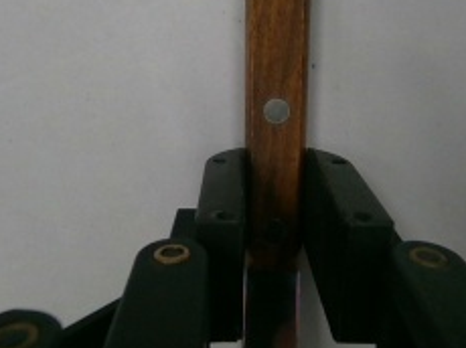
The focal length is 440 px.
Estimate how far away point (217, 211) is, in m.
0.073
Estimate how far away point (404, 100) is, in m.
0.110
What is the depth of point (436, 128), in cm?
11.0
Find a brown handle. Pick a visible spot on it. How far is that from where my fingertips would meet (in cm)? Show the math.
Where the fingertips would meet: at (265, 177), depth ≈ 11.2 cm
Brown handle: at (268, 63), depth ≈ 8.6 cm
Ahead = object depth − fingertip depth = 8.6 − 11.2 = -2.6 cm
Right of the fingertips ≈ -0.1 cm
Down from the fingertips ≈ -2.4 cm
Straight-line distance = √(ahead² + right² + down²) = √((-2.6)² + (-0.1)² + (-2.4)²) = 3.5 cm
